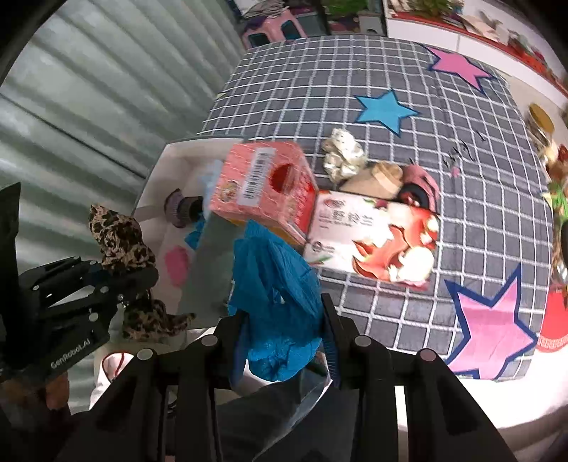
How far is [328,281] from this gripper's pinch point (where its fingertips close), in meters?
0.169

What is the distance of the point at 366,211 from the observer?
231 millimetres

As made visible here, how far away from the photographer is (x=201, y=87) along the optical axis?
899mm

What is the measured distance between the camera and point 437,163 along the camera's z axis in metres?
0.269

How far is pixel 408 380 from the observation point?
6.1 centimetres

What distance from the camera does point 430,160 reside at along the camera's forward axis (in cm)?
27.4

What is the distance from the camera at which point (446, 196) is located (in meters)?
0.257

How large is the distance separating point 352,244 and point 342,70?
1.364 feet

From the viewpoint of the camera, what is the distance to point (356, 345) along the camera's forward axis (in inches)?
2.89

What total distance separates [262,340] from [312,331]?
24 millimetres

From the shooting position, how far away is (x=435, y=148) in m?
0.274

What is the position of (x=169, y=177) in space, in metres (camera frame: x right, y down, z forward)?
(-0.232, -0.129, 0.380)

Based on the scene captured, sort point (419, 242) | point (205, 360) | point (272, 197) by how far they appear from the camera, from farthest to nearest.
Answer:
point (419, 242) → point (272, 197) → point (205, 360)

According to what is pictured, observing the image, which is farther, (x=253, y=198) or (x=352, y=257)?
(x=352, y=257)

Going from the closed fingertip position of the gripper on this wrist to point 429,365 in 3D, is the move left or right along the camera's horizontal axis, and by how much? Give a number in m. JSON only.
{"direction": "right", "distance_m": 0.049}

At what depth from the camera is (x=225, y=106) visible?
0.453 m

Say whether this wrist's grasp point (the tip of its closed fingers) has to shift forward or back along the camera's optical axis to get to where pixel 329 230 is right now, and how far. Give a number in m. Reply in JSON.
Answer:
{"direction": "forward", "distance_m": 0.113}

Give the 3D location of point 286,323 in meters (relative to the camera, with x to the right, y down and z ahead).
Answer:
(0.000, 0.036, 0.093)

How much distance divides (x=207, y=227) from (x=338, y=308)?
19.4cm

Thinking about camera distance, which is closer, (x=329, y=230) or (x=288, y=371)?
(x=288, y=371)

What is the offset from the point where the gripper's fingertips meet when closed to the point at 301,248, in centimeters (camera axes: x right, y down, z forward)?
(1.7, -2.9, 13.1)

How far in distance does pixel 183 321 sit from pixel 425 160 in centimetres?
37.4

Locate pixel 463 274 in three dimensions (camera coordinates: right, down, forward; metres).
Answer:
(0.244, 0.043, 0.227)

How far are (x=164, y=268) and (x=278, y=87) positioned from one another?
463 mm

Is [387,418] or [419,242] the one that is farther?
[419,242]

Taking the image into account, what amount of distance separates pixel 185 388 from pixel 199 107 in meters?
1.251

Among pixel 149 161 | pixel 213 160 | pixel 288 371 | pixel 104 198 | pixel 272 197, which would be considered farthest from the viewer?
pixel 149 161
